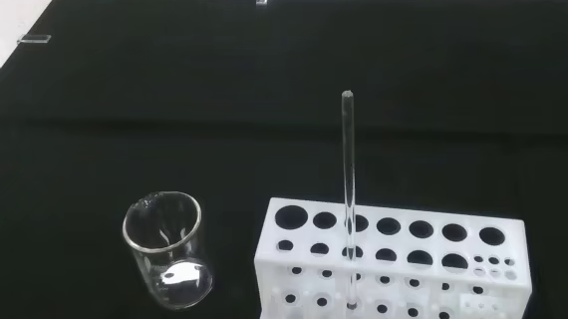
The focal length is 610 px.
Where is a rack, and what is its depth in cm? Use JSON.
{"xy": [393, 307], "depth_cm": 56.2}
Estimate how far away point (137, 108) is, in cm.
79.8
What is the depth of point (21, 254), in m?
0.631
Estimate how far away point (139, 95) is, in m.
0.817
